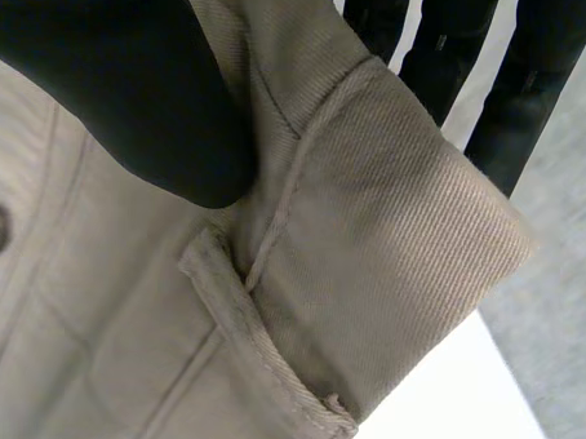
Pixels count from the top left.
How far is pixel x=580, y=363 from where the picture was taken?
Maybe 602 millimetres.
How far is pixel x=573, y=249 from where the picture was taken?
Maybe 599 millimetres.
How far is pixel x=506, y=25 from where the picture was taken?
Maybe 635 millimetres.
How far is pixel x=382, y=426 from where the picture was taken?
Maybe 454 millimetres.
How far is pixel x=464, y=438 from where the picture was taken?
Maybe 523 millimetres.
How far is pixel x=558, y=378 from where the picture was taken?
Maybe 621 millimetres.
